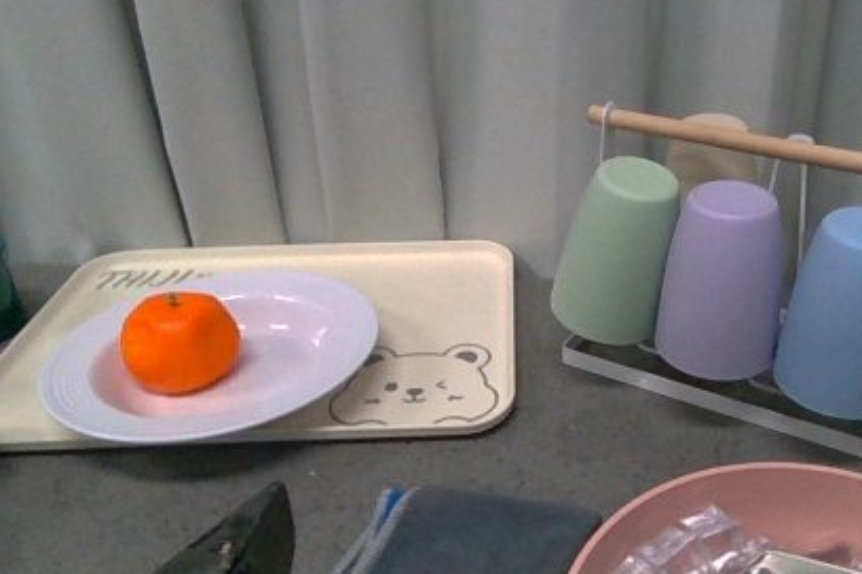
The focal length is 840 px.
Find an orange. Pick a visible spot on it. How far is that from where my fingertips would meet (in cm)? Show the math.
Where the fingertips would meet: pixel (618, 505), depth ≈ 10.0 cm
Orange: pixel (182, 340), depth ≈ 55.5 cm
Ahead = object depth - fingertip depth = 55.5 - 10.0 = 45.5 cm
Right of the fingertips ≈ -25.2 cm
Down from the fingertips ≈ -0.6 cm
Straight-line distance = √(ahead² + right² + down²) = √(45.5² + (-25.2)² + (-0.6)²) = 52.0 cm
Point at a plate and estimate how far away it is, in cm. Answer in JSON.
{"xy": [309, 353], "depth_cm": 62.6}
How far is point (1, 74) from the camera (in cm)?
67.7
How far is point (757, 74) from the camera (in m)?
0.649
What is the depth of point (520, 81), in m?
0.671
